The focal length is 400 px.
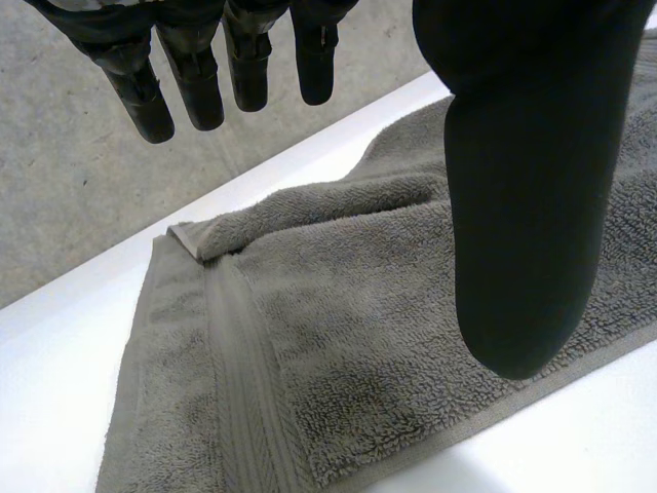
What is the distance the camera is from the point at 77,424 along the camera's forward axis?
28.6cm

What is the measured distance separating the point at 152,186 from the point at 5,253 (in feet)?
0.70

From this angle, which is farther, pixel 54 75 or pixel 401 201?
pixel 54 75

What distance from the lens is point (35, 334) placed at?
43.5 centimetres

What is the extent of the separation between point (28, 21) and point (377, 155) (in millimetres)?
480

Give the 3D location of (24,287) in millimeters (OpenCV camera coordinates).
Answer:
(-433, 53, 566)

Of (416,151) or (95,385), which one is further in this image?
(416,151)

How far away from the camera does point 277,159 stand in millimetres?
692

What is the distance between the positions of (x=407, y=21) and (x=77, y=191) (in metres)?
0.69

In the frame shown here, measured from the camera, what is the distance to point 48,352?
385 millimetres

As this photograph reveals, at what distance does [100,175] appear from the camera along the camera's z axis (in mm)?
588

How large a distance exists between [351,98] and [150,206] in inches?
16.84

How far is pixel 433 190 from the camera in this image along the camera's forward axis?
0.956 ft

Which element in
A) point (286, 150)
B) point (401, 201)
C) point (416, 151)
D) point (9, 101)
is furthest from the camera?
point (286, 150)

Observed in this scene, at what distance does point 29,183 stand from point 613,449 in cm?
67.4

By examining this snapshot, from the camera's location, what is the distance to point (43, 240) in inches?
22.35

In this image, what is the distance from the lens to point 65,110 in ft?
1.80

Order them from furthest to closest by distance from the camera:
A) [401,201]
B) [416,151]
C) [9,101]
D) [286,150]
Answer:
1. [286,150]
2. [9,101]
3. [416,151]
4. [401,201]

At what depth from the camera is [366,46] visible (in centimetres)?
78.2

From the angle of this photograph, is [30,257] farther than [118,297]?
Yes

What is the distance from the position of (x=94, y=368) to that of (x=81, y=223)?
0.33 m

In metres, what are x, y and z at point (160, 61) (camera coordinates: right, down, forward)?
(-0.252, -0.282, 0.596)

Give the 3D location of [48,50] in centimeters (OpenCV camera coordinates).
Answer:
(-37.0, -26.2, 52.6)
